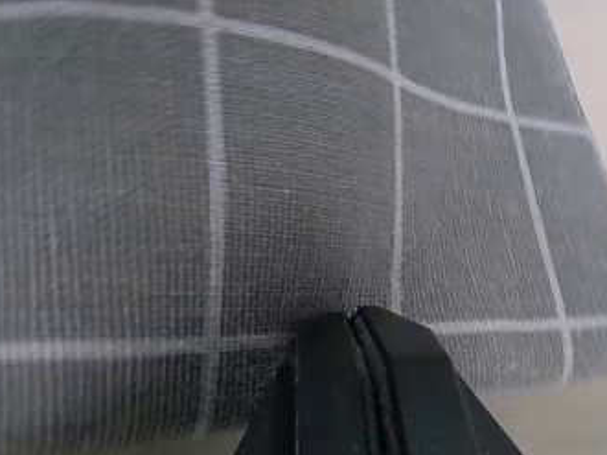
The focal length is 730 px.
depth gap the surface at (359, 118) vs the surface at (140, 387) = 2.4 cm
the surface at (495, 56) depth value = 14.0 cm
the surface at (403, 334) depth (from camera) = 7.9 cm
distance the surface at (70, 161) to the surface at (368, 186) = 4.2 cm
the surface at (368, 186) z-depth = 10.5 cm
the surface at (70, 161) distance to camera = 8.3 cm
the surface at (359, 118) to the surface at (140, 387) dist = 5.0 cm
